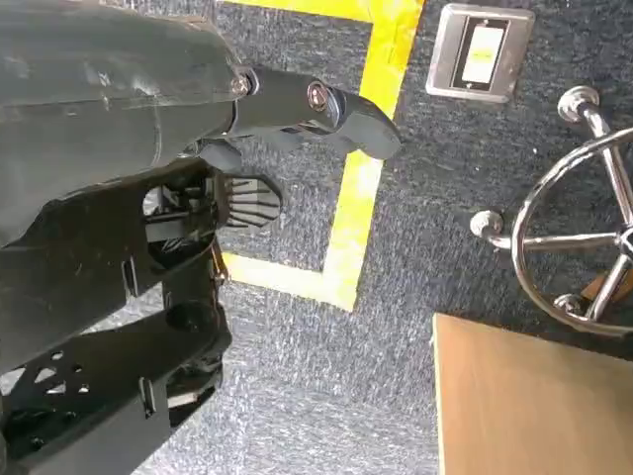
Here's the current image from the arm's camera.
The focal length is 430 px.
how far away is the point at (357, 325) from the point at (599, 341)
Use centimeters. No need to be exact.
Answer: Approximately 45cm
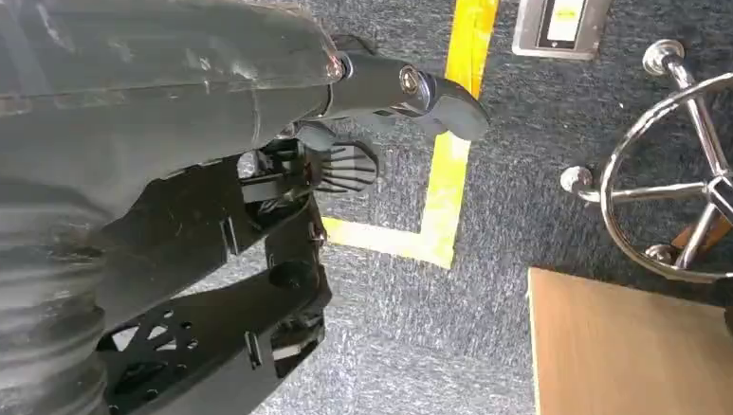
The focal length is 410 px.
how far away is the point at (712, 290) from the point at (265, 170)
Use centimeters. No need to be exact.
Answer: Approximately 86cm
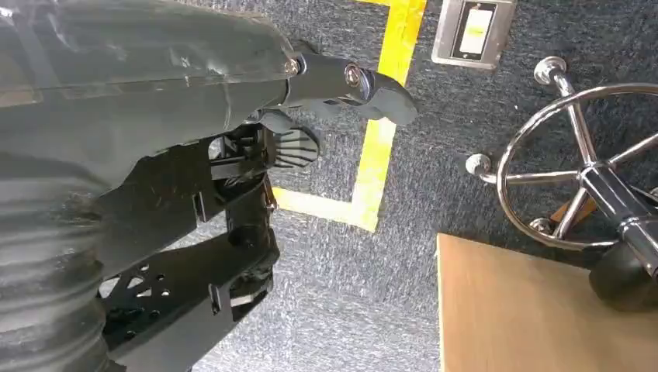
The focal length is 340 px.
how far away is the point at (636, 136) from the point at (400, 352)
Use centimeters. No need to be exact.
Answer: Approximately 89cm
